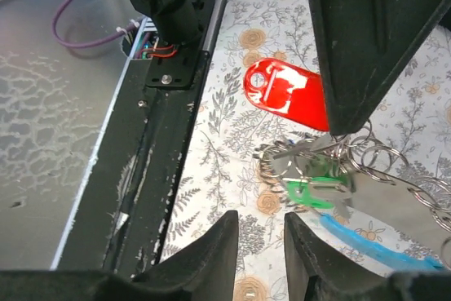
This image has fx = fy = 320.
What is the true length of the numbered fob, not its size in pixels, in cm? No need to be exact. Answer in JSON.
Answer: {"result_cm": 4}
Width across the numbered fob, please. (Unit: cm) No need to be exact. Answer in JSON.
Answer: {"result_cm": 2}
